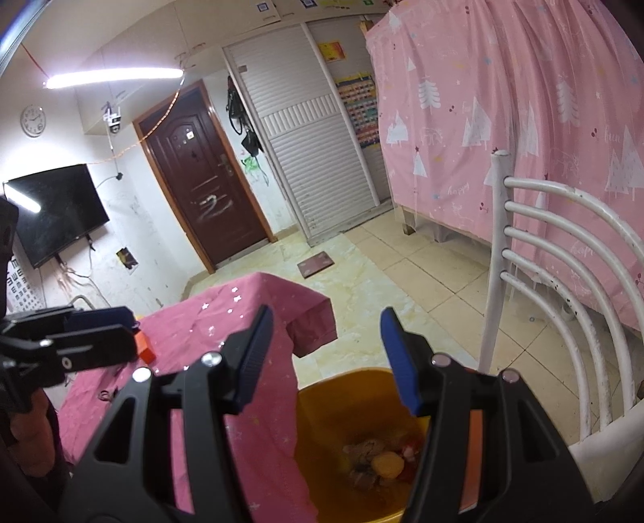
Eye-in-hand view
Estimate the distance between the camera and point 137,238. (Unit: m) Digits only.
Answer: 1.87
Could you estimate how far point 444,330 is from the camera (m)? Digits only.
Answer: 1.00
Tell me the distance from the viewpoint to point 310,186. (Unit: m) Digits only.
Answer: 2.07
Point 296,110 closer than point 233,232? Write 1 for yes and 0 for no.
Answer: 1
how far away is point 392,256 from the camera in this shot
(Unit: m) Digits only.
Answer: 1.67
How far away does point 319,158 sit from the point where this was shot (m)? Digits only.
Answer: 1.99
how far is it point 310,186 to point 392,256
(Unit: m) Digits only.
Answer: 0.93
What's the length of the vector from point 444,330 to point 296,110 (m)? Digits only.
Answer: 1.89
